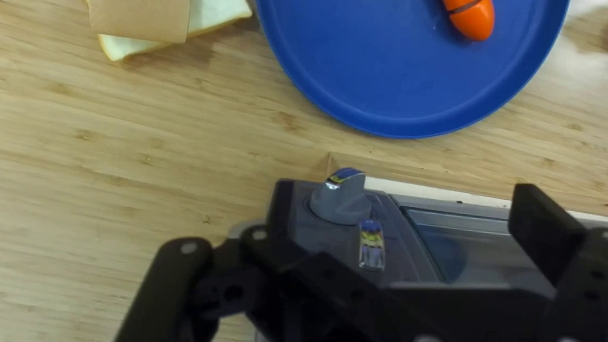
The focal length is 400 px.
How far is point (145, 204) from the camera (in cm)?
32.5
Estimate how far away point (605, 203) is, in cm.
37.7
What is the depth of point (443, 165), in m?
0.349
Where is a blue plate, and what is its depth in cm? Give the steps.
Pixel: (378, 60)
Opposite edges: (270, 44), (552, 44)
Size in the image = 552 - 270 = 282 px
Physical size ≈ 22.7 cm
Distance = focal length · physical size / size in the image = 400 · 22.7 / 282 = 32.2 cm
